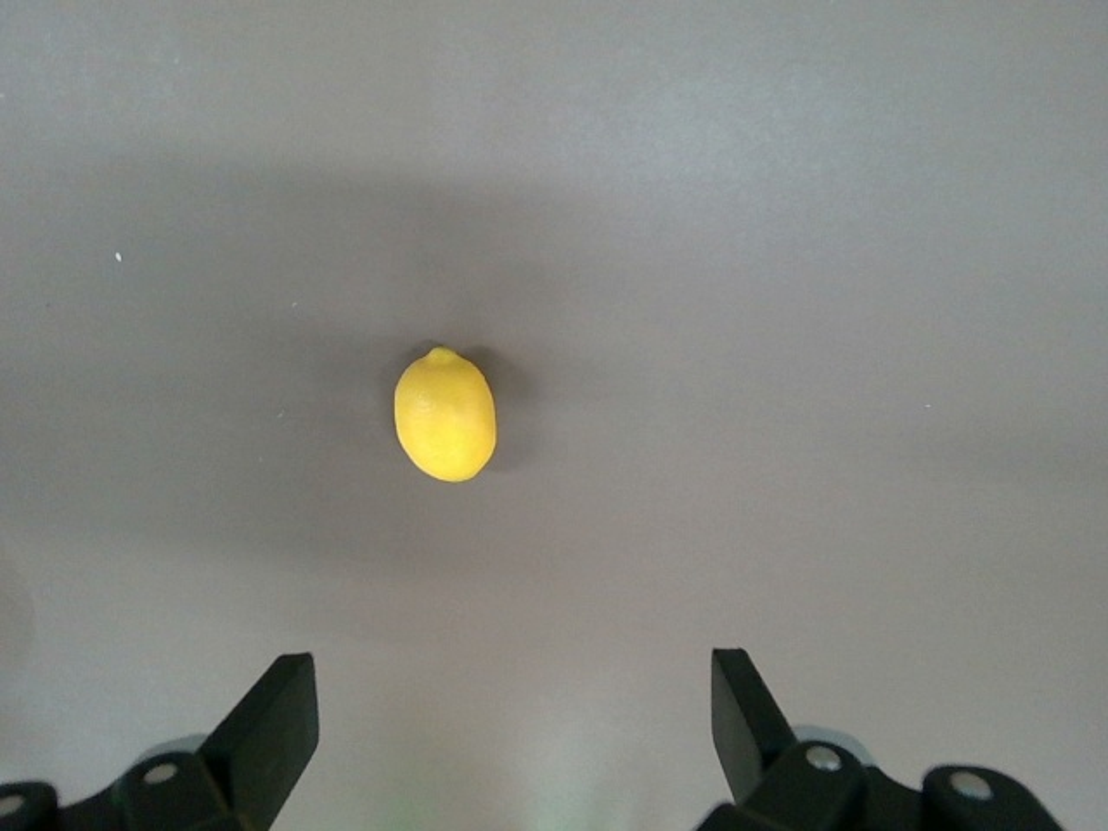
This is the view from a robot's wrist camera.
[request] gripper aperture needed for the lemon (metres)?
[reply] 0.063 m
